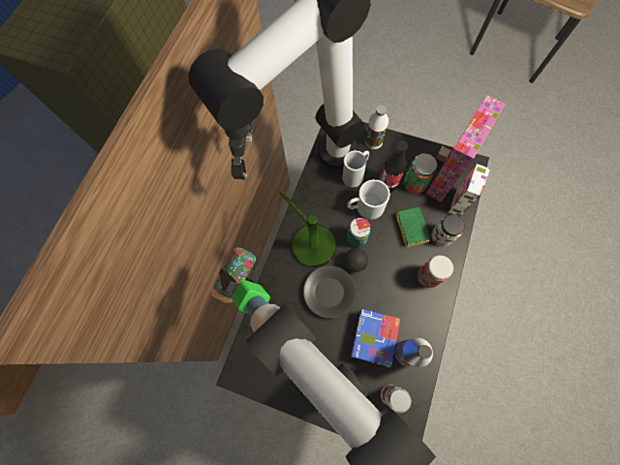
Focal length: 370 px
How far back from the lens is the jar near column 419, row 173, in m?
Its depth is about 1.07 metres.
How far back from the lens is the bottle near column 414, row 353, in m?
Its depth is about 0.87 metres.
How far back from the lens is the ball near column 356, row 260, in m?
Its depth is about 1.06 metres.
How far back from the lens is the box near column 375, row 338, in m?
Its depth is about 1.00 metres.
How far back from the lens is point column 229, row 298, in m?
Its depth is about 0.89 metres.
How far back from the lens is point column 334, row 121, in m?
Its depth is about 1.02 metres.
Can you see whether point column 126, row 417 or point column 337, row 300 is farther from the camera?
Point column 126, row 417, it's more distant.
Is point column 573, row 252 in excess of 0.8 metres from the lens?
yep
